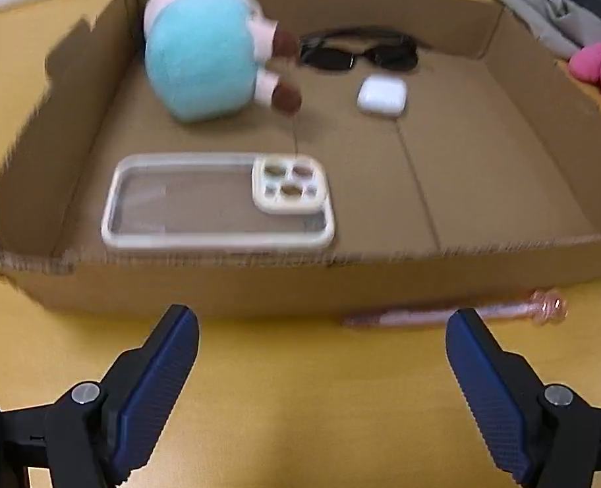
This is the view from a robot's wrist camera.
Do you see a pink pen anywhere? Yes or no? yes
Give the pixel coordinates of a blue plush. (200, 62)
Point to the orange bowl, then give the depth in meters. I can't answer that: there isn't an orange bowl in the photo.
From the camera's point of view, which is nearer: the cardboard box at (253, 282) or the surface at (179, 244)? Answer in a sentence. I'd say the cardboard box at (253, 282).
So how far away from us is the surface at (472, 276) in this picture? (in meters) Answer in a sentence. The surface at (472, 276) sits about 0.206 m away.
